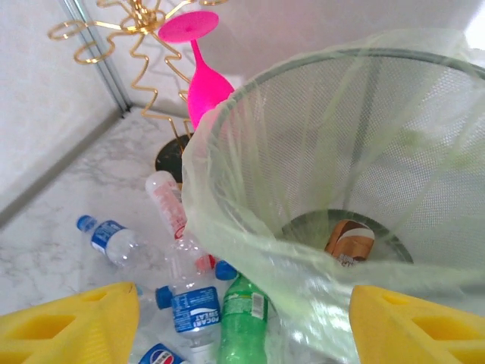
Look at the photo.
- If this photo were mirrored side-to-side, on which side of centre would the red label at x=167, y=205 be: left or right?
= right
- If the gold rack at x=129, y=31 slid sideways at a constant speed, which way, right or left, would get it out of the photo sooner?
= left
- Which side of the goblet is its near side to the gripper, right or left, as the camera sees it?
= right
